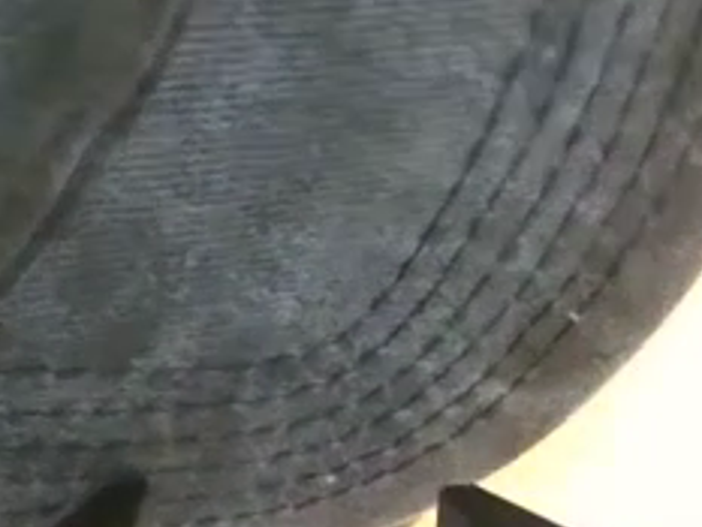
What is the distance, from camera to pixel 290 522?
120mm

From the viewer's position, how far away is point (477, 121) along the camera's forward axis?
0.386 ft

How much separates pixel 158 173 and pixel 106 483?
36 mm

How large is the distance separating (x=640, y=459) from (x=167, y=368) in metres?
0.097

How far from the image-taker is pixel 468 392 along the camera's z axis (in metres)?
0.126

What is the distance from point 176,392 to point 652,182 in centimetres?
6.4

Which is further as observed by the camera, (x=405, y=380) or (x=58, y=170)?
(x=405, y=380)

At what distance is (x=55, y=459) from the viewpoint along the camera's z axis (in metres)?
0.105

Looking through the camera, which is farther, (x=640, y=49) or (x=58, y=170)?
(x=640, y=49)

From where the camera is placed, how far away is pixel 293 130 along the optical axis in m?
0.108

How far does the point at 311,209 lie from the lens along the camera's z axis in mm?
112

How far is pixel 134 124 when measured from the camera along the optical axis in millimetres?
100

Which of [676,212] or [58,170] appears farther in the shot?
[676,212]

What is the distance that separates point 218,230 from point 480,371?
0.039 meters

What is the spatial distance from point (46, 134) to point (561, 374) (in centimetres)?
7.2

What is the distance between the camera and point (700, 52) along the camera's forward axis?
0.420 ft

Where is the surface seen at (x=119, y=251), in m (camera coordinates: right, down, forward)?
(-0.025, -0.001, 0.103)

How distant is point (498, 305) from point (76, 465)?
55mm

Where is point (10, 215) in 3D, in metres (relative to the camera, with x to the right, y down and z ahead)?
(-0.035, -0.005, 0.097)

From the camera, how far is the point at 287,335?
11.5cm

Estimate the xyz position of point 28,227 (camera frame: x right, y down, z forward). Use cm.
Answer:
(-3.3, -0.4, 9.8)
